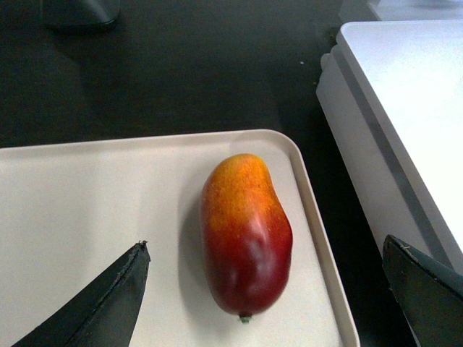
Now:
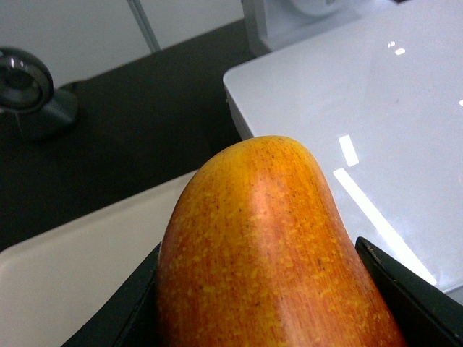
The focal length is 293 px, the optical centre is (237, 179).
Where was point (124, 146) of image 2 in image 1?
[170, 73]
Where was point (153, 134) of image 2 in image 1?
[207, 71]
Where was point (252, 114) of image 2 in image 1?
[377, 82]
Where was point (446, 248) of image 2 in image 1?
out of view
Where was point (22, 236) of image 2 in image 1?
[18, 138]
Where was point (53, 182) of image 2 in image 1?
[71, 86]
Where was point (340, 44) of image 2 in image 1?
out of view
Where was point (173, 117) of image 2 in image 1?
[235, 59]
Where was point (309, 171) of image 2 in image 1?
moved
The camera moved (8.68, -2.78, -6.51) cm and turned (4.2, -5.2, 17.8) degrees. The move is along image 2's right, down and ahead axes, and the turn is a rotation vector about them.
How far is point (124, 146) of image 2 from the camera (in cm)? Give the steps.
In image 1: (170, 73)
Lens distortion: small
Without the rotation = (170, 73) rotated by (-4.2, 5.2, -17.8) degrees = (174, 119)
Parallax in x = 174 - 124 = 50 px
Pixels from centre = 174 - 237 = -63 px
Depth = (focal length * move right - pixels from centre * move ahead) / parallax = (293 * 8.68 - (-63) * (-6.51)) / 50 = (2543.24 - 410.13) / 50 = 2133.11 / 50 = 42.7 cm
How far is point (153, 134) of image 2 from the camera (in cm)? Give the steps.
In image 1: (207, 71)
Lens distortion: small
Without the rotation = (207, 71) rotated by (-4.2, 5.2, -17.8) degrees = (206, 105)
Parallax in x = 206 - 153 = 53 px
Pixels from centre = 206 - 237 = -31 px
Depth = (focal length * move right - pixels from centre * move ahead) / parallax = (293 * 8.68 - (-31) * (-6.51)) / 53 = (2543.24 - 201.81) / 53 = 2341.43 / 53 = 44.2 cm
